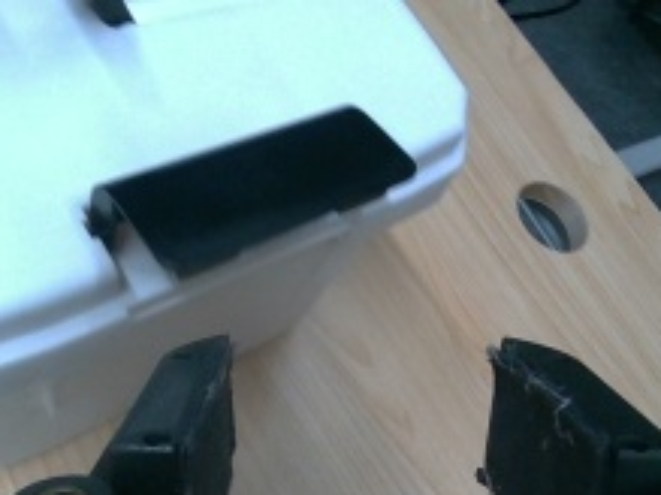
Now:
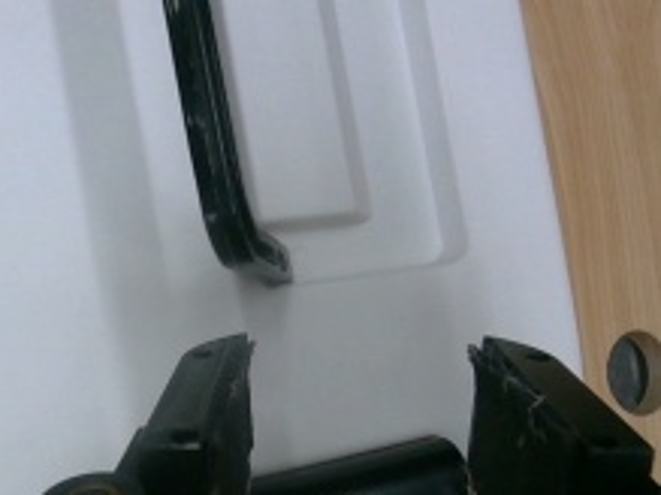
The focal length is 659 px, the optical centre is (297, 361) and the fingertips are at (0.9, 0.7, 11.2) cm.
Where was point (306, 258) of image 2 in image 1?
[142, 6]
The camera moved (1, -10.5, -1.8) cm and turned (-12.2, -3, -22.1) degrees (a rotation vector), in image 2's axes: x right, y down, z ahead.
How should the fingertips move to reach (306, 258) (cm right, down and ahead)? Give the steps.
Same point in image 1: (142, 6)
Lens distortion: small
With the camera's turn undone = (142, 6) rotated by (12.2, 3, 22.1) degrees = (352, -229)
Disparity in y = -229 - 258 = -487 px
Pixels from centre = -229 - 361 = -590 px
Depth = (focal length * move down - pixels from centre * move ahead) / disparity = (659 * (-10.5) - (-590) * (-1.8)) / (-487) = (-6919.5 - 1062) / (-487) = -7981.5 / (-487) = 16.4 cm
Right of the camera = (x - centre x) * depth / focal length = (306 - 297) * 16.4 / 659 = 0.2 cm
Down from the camera = (y - centre y) * depth / focal length = (258 - 361) * 16.4 / 659 = -2.6 cm
Offset = (right, down, depth) - fingertips = (0.2, -2.6, 16.4) - (0.9, 0.7, 11.2) = (-0.7, -3.3, 5.2) cm
Would closing now pinch that exact spot? no
